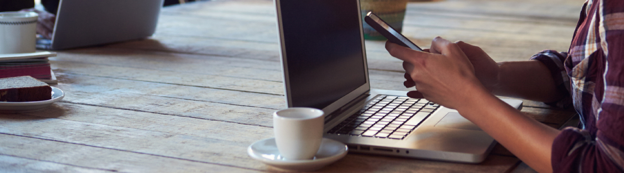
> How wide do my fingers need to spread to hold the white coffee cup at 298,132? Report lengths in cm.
around 6.6 cm
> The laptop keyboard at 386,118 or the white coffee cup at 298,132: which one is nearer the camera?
the white coffee cup
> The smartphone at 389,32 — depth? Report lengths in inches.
around 47.5 in
